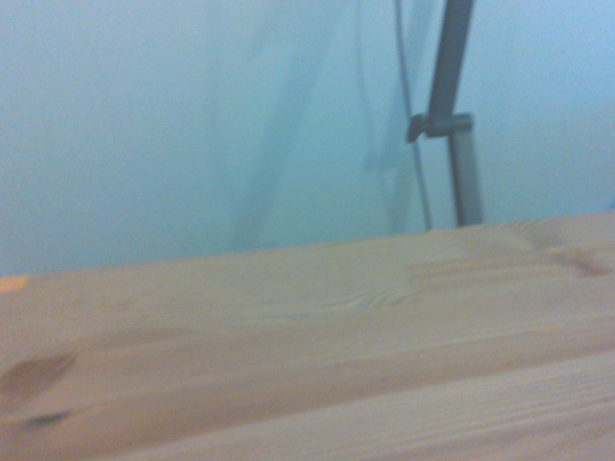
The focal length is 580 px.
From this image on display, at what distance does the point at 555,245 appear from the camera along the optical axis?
530 millimetres

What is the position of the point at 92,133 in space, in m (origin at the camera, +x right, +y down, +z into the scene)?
(-0.252, -0.124, 0.696)

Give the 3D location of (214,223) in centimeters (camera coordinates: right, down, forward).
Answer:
(-12.4, -1.9, 80.0)

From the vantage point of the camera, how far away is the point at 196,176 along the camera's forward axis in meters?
0.757

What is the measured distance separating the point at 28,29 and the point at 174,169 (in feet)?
0.728

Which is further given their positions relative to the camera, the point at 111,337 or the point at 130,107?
the point at 130,107

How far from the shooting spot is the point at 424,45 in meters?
0.728

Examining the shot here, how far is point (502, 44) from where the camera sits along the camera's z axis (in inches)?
30.08

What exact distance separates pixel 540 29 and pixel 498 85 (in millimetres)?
85

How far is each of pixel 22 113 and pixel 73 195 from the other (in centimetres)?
11.5

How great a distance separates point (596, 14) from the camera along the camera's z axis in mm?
771

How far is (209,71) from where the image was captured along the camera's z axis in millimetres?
687

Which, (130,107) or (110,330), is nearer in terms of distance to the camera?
(110,330)

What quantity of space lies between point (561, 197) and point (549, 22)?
0.300 meters

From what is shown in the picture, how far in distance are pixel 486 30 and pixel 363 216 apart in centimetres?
29.5

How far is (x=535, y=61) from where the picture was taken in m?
0.790

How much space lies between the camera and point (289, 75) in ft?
2.337

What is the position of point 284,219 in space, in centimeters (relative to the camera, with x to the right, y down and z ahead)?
(-2.8, -2.6, 82.4)

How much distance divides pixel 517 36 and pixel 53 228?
648 millimetres

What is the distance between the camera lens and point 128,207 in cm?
76.0
